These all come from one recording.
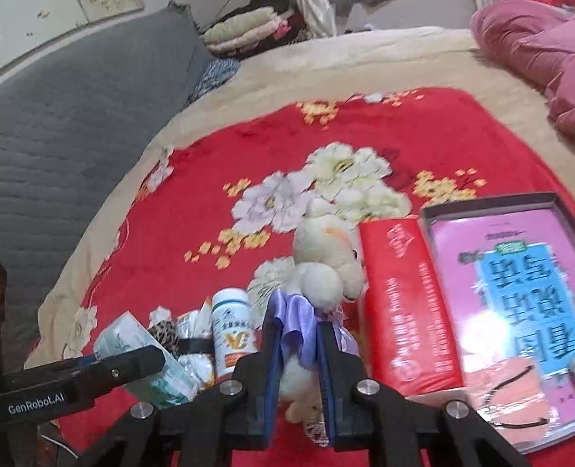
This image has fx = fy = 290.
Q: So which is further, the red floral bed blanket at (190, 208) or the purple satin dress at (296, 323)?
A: red floral bed blanket
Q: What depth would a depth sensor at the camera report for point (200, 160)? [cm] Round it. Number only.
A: 70
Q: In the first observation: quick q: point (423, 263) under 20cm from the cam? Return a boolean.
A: false
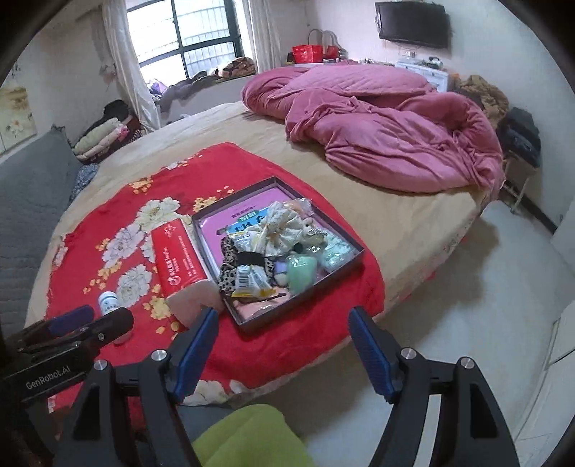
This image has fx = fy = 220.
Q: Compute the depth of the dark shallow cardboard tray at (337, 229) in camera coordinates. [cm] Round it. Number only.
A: 38
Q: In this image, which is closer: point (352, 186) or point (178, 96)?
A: point (352, 186)
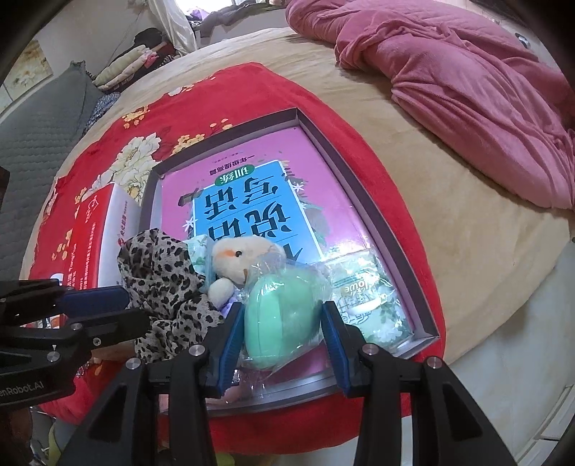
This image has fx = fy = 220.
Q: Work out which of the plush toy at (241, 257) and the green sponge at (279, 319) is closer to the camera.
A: green sponge
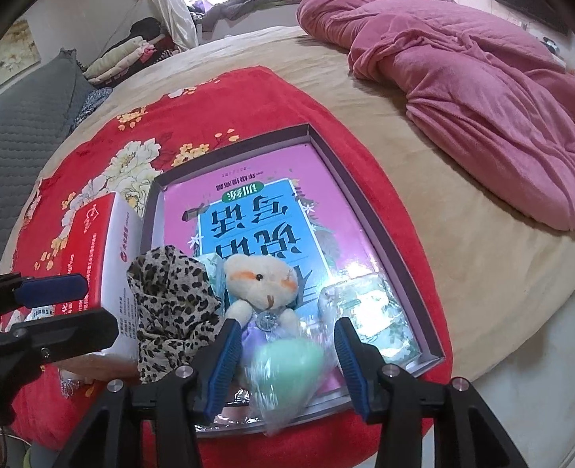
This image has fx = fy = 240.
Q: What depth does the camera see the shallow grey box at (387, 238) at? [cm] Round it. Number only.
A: 19
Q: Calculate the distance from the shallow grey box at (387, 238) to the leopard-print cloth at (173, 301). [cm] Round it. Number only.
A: 17
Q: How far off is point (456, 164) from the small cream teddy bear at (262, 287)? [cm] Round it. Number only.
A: 31
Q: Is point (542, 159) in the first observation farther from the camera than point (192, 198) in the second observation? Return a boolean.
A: false
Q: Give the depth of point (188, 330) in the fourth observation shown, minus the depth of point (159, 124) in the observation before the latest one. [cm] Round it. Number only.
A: -25
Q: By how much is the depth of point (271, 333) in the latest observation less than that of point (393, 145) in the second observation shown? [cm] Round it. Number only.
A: 32
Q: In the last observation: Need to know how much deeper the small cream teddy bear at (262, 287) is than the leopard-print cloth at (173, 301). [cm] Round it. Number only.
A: 2
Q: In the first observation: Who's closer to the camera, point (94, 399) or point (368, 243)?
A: point (94, 399)
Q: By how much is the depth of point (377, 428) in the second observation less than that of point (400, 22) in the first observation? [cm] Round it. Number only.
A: 158
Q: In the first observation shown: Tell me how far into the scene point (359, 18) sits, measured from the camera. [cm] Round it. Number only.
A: 214
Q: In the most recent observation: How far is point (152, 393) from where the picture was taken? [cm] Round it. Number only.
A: 6
